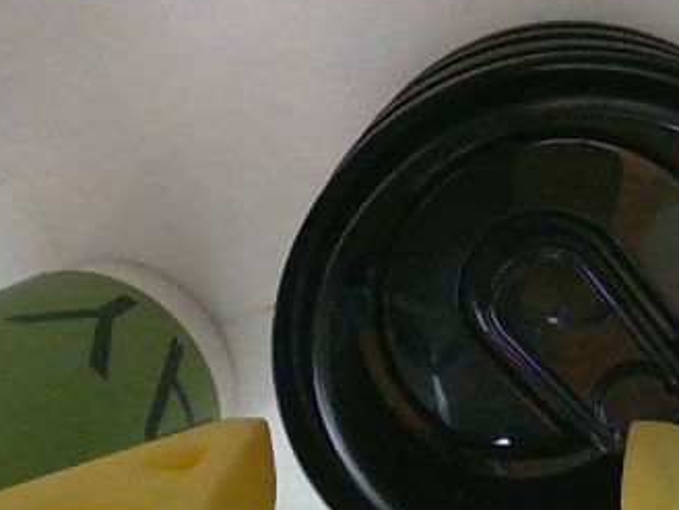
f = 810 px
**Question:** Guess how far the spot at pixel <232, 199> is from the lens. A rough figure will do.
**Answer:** Close to 19 cm.

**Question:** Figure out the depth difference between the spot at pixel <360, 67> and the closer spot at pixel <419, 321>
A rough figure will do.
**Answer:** The spot at pixel <360, 67> is 4 cm farther back.

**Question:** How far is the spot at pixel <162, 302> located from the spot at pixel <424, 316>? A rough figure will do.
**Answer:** The distance is about 8 cm.

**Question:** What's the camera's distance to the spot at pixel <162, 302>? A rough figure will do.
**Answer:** Its depth is about 20 cm.

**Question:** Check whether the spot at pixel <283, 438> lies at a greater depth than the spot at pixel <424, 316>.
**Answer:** Yes.

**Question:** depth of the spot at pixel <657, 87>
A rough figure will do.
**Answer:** Close to 10 cm.

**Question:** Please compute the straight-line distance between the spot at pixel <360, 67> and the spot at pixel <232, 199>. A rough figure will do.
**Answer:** That's roughly 4 cm.

